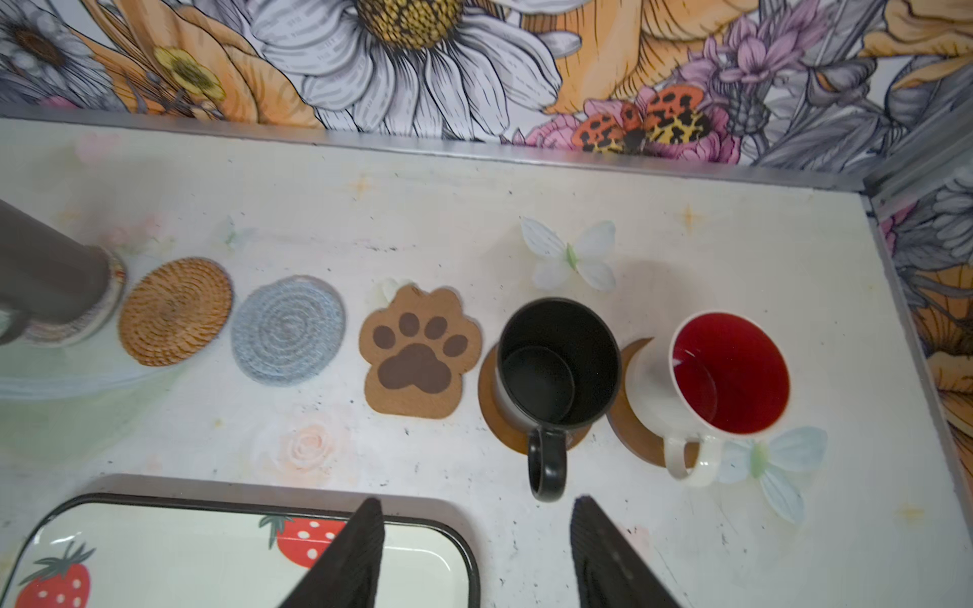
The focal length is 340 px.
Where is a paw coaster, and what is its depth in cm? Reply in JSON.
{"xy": [420, 345], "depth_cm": 32.9}
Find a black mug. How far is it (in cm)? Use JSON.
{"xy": [559, 357], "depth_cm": 31.3}
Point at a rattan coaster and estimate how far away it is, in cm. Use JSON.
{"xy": [177, 305], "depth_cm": 34.4}
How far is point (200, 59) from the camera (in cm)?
38.5
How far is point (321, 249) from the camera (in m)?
0.371
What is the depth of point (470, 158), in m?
0.417
